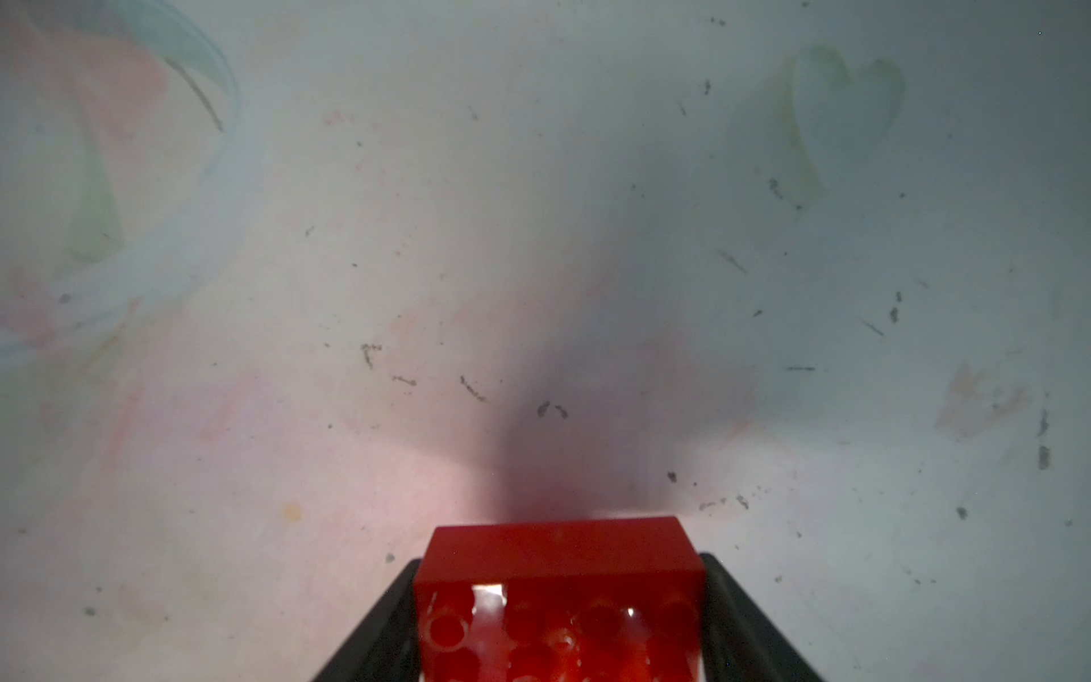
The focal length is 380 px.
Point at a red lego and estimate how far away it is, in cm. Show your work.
Pixel: (543, 602)
Edge pixels: (415, 599), (702, 599)
Apparent size = 702 − 415 = 287 px
True size ≈ 6.1 cm
Distance from the camera = focal length × true size / apparent size = 380 × 6.1 / 287 = 8.1 cm
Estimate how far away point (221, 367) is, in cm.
11.1
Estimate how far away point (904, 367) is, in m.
0.124
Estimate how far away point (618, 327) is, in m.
0.116
